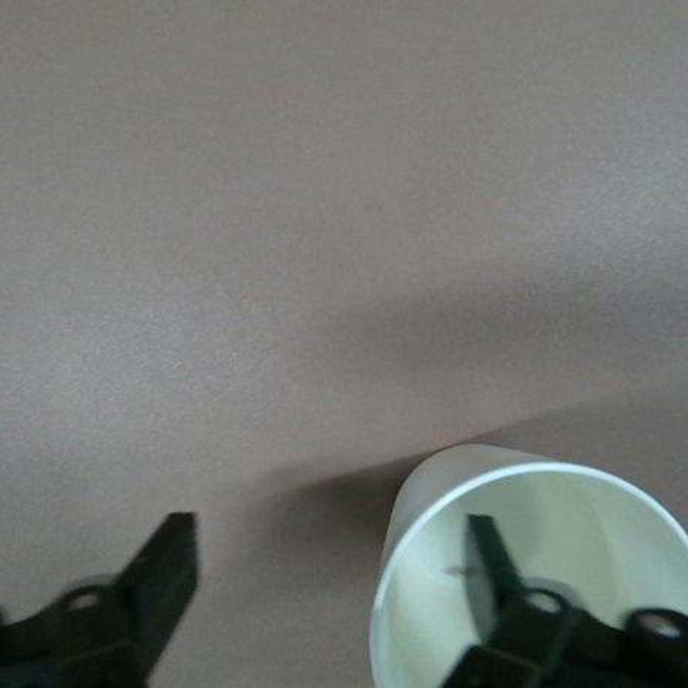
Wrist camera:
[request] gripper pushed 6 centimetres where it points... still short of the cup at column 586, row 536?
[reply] Nope
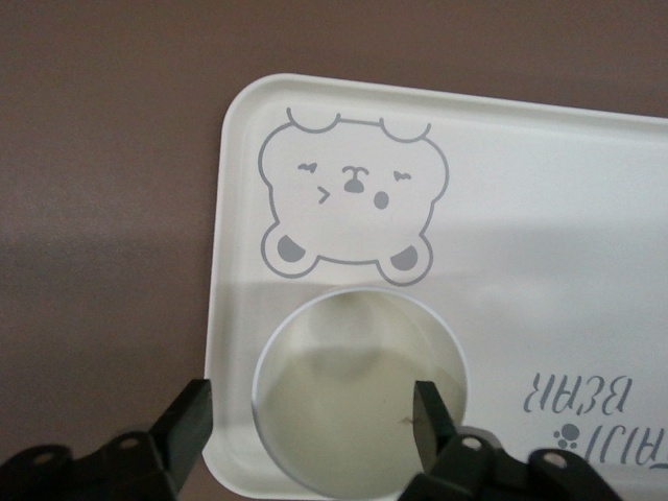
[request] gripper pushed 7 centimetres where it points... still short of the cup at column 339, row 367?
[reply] Nope
